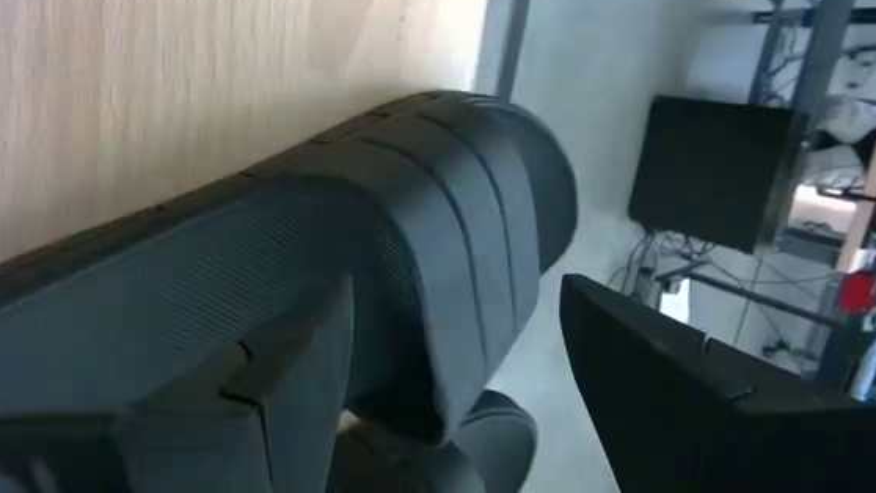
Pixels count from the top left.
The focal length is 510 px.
1. Compute the depth of the plank seen at (146,52) in camera coordinates. Roughly is fine. Write numbers in words.
fourteen centimetres
2. What side-to-side motion aligns the claw with the plank seen at (146,52)? Roughly is fine. Write numbers in words.
left: nine centimetres
3. Need the vertical delta between the gripper's pointing axis and the plank seen at (146,52) in end-effector coordinates. Roughly is fine. Write numbers in words.
up: five centimetres
